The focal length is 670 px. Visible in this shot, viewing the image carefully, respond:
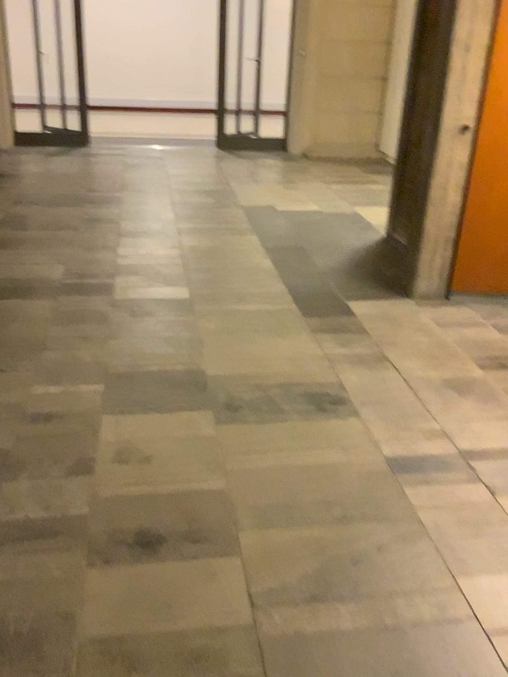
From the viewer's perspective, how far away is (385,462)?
2.50 m

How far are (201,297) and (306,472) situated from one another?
172cm

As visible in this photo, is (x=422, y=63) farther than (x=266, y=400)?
Yes

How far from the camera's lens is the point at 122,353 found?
3197 mm

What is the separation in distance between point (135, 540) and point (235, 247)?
3.05m

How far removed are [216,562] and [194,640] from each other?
0.92ft

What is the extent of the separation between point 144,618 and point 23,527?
0.53 meters

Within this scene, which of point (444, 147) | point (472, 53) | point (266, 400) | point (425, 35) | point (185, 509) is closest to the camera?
point (185, 509)

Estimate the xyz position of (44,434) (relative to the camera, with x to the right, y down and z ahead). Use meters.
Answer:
(-0.79, 0.36, 2.54)

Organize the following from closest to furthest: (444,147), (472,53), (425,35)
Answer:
(472,53) < (444,147) < (425,35)

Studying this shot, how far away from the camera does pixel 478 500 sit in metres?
2.33

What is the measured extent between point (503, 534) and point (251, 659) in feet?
3.15

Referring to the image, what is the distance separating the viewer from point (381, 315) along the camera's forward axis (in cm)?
382

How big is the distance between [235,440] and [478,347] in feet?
5.22

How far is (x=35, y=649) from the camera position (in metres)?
1.67

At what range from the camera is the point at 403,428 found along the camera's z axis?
273cm

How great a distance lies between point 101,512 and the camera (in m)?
2.15

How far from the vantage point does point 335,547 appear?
2078 mm

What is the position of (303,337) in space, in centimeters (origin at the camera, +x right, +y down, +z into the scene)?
(26, 0, 348)

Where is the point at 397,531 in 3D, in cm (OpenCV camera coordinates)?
(46, 62, 216)

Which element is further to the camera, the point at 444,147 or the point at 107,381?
the point at 444,147

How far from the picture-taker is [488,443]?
8.70 ft

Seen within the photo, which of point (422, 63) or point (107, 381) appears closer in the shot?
point (107, 381)
